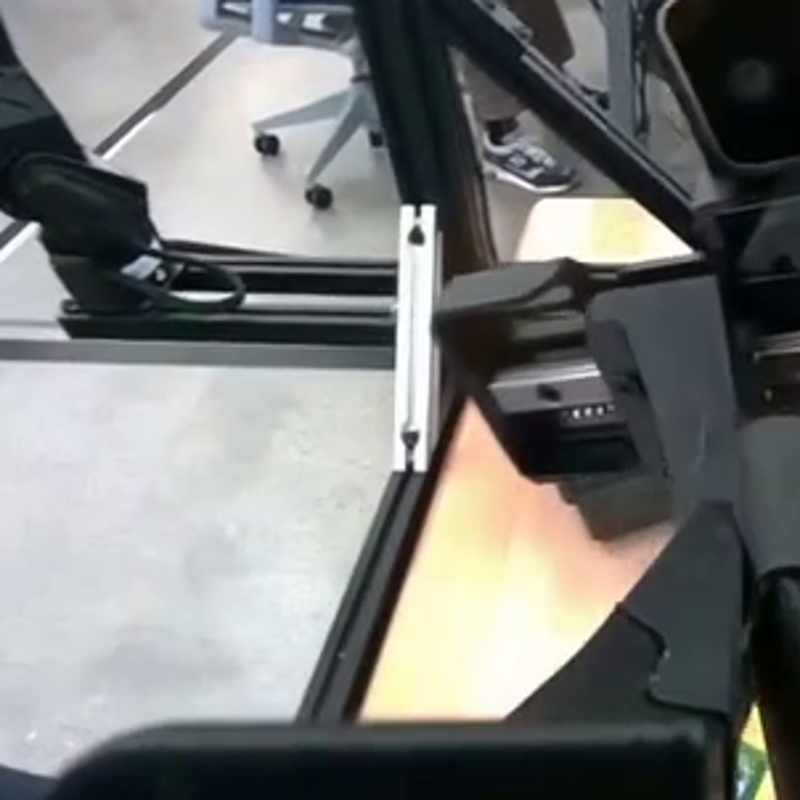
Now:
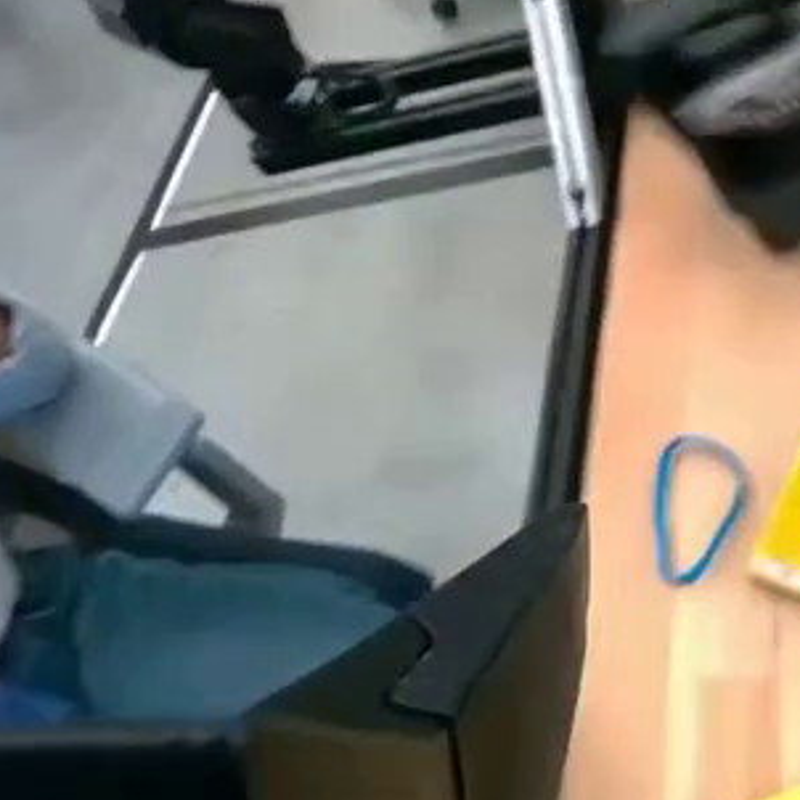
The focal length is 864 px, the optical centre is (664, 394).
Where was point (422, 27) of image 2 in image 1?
[293, 210]
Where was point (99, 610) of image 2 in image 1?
out of view
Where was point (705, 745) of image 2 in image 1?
out of view
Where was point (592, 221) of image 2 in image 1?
[419, 466]
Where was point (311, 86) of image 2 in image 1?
[152, 263]
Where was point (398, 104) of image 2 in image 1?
[245, 301]
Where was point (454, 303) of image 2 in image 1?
[246, 488]
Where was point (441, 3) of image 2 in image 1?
[316, 192]
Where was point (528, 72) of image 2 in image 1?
[389, 304]
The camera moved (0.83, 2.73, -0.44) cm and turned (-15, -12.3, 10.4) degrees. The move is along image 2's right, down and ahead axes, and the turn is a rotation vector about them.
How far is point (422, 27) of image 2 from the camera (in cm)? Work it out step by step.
Same point in image 1: (293, 210)
Lens distortion: small
Without the rotation = (293, 210) rotated by (15, 12.3, -10.4) degrees = (429, 35)
Disparity in y = 35 − 27 = 8 px, too small to triangulate
Depth by eye ≈ 222.7 cm
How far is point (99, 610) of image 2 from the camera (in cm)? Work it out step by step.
Same point in image 1: out of view, so can't triangulate
Depth by eye ≈ 72.2 cm
